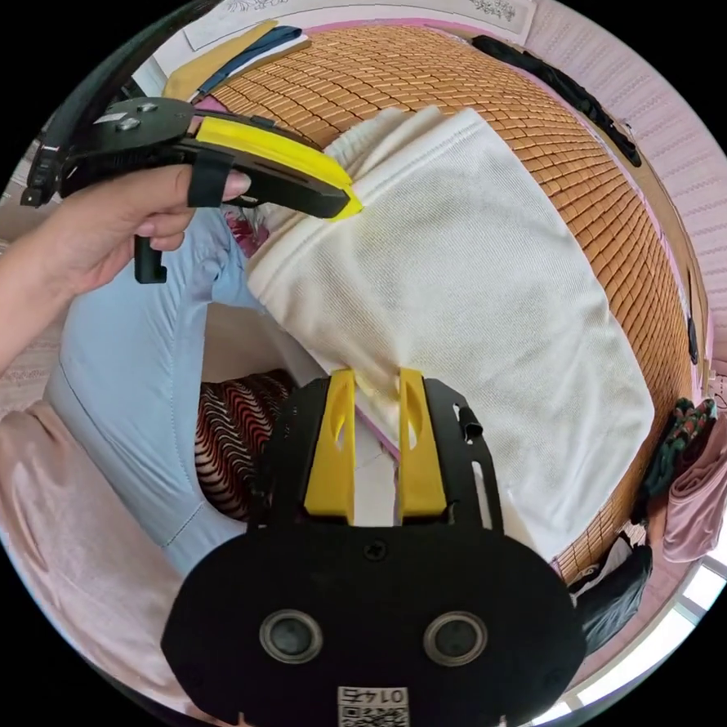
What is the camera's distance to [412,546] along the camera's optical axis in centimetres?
4.3

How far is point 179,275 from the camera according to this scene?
0.643 ft

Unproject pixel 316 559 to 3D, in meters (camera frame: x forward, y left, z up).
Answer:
(0.041, 0.012, -0.045)

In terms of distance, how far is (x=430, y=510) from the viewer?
56 millimetres

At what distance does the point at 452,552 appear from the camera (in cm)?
4.0

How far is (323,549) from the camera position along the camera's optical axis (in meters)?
0.043

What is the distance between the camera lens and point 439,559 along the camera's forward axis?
0.039 meters

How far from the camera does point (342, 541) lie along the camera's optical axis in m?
0.045

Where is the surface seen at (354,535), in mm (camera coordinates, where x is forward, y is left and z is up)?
(46, 3, -41)

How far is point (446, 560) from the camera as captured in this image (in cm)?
3.9

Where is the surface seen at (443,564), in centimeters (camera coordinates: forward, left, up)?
(3.8, -1.8, -4.6)

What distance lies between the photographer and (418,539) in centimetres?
4.4
